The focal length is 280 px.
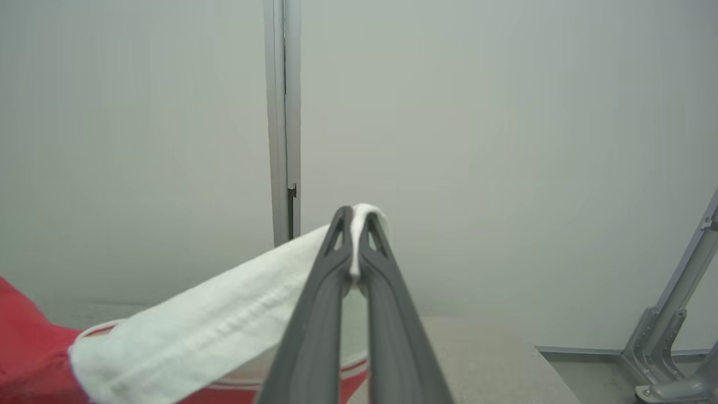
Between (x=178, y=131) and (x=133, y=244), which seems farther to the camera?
(x=133, y=244)

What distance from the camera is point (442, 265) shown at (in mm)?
703

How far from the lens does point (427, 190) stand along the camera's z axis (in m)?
0.637

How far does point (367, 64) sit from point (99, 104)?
22.90 inches

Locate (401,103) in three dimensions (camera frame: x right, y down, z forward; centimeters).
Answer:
(8.9, -20.7, 57.4)

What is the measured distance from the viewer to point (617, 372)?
2.459ft

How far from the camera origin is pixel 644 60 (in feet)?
1.759

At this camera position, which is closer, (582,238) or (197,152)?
(197,152)

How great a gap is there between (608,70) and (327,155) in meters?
0.617

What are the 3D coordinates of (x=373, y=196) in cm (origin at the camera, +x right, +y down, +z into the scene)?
(3.4, -1.2, 64.3)

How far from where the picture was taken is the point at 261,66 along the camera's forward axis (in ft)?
1.804

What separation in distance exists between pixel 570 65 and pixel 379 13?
402mm

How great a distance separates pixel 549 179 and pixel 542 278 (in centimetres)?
26.9

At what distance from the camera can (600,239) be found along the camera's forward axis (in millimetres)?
673

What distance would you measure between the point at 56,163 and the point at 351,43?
730 mm

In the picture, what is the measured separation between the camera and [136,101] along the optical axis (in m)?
0.567

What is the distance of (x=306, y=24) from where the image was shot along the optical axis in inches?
20.78

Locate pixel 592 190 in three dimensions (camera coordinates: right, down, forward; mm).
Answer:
(551, -27, 631)

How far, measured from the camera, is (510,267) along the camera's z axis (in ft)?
2.303

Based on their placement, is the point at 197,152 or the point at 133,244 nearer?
the point at 197,152

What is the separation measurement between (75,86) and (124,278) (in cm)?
47.3
